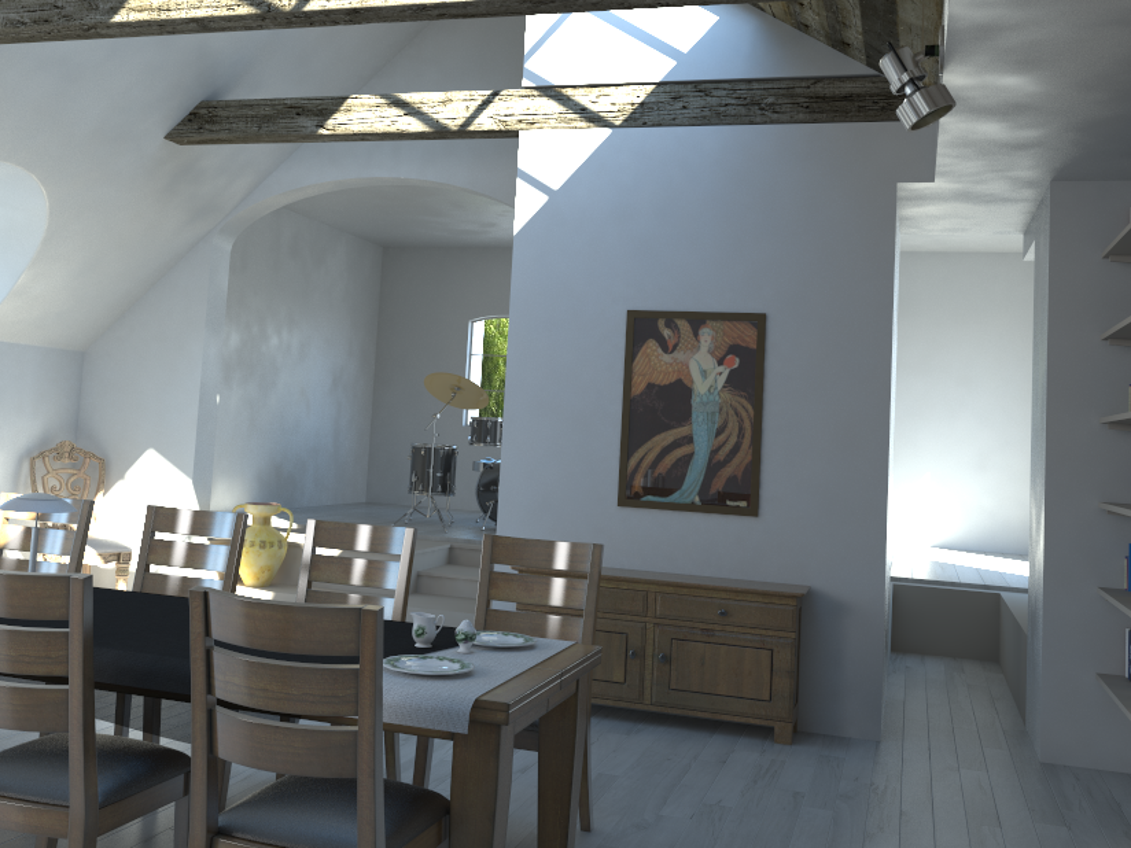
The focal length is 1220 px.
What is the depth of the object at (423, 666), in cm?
328.2
